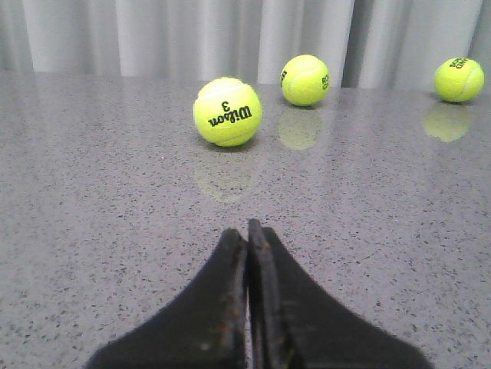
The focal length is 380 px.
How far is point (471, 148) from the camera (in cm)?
41.3
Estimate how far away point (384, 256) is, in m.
0.240
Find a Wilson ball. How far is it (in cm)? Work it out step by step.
Position in the image: (227, 111)
Edges: (227, 77), (227, 146)
Size in the image = 146 - 77 = 69 px
Physical size ≈ 7.0 cm
Distance = focal length * physical size / size in the image = 380 * 7.0 / 69 = 38.6 cm
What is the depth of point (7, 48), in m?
0.679
